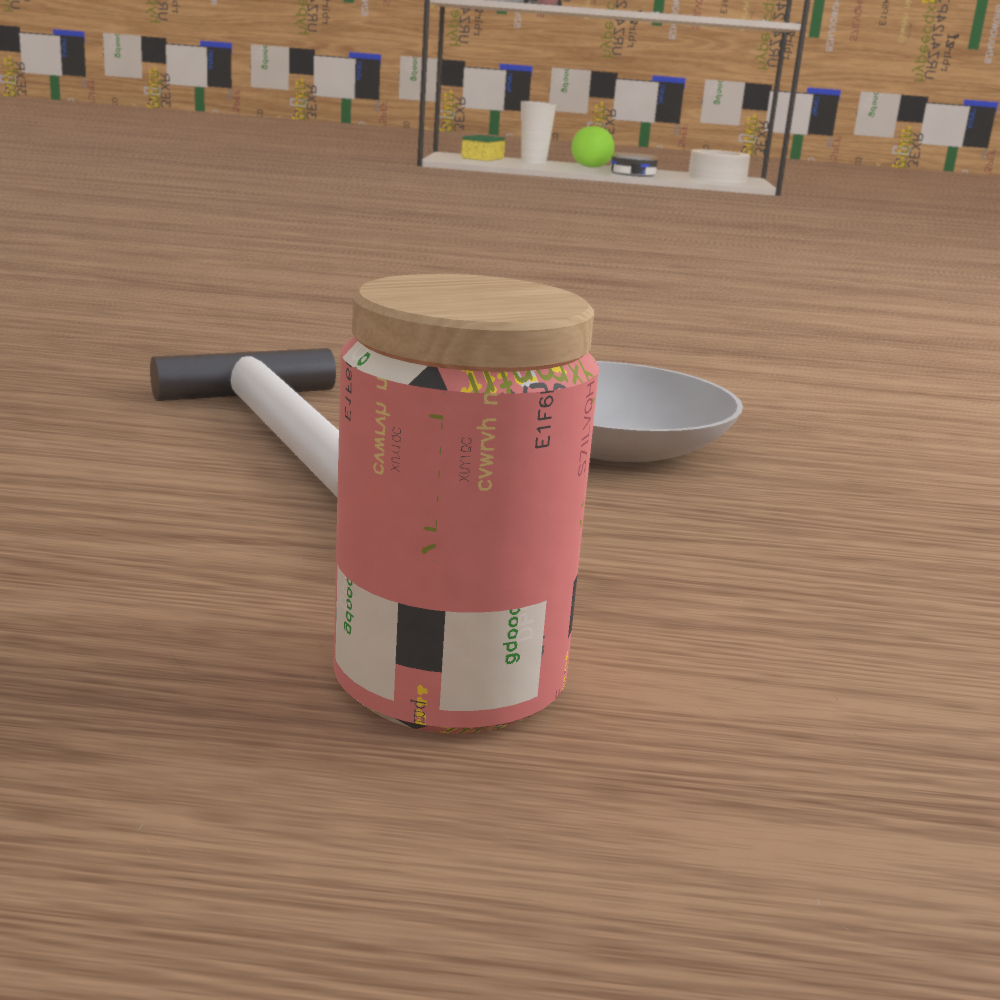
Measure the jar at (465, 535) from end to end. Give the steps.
Real size ≈ 15.3 cm
Opposite edges: (461, 732), (471, 275)
Size in the image = sqrt((471 - 461)^2 + (732 - 275)^2) = 457 px
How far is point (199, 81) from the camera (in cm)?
303.4
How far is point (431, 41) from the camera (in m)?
2.954
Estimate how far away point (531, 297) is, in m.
0.380
